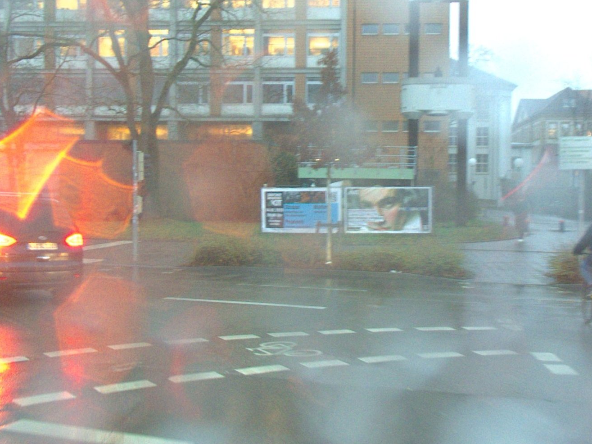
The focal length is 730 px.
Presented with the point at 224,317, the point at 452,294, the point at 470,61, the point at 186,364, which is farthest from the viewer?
the point at 470,61

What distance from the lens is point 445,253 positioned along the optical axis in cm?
1835

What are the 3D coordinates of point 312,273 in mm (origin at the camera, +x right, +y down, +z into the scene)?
(435, 1265, 18872)

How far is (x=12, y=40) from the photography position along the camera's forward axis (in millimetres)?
29353

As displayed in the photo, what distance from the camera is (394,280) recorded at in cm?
1839

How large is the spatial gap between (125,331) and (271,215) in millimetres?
20399

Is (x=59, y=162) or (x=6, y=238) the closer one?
(x=6, y=238)

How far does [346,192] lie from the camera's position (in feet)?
93.9

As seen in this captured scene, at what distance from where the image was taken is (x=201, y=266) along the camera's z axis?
20.4m

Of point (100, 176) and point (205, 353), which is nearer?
point (205, 353)

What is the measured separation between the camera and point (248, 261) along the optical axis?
791 inches

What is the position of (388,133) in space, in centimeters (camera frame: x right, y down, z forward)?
(724, -661, 5660)

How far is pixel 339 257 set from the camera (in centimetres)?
1928

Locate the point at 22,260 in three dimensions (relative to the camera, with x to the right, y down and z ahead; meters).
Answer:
(-4.34, 0.58, 11.71)

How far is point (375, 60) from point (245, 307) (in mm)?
47020

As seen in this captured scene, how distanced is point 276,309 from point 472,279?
752cm

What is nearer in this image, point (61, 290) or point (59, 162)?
point (61, 290)

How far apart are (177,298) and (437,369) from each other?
6.99 meters

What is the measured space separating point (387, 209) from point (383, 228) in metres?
0.75

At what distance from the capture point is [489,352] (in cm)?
841

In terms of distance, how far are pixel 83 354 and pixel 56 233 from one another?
14.2ft

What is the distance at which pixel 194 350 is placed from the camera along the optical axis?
8.37m

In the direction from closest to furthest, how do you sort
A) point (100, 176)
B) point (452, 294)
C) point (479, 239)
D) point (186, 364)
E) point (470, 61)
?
point (186, 364) → point (452, 294) → point (479, 239) → point (470, 61) → point (100, 176)
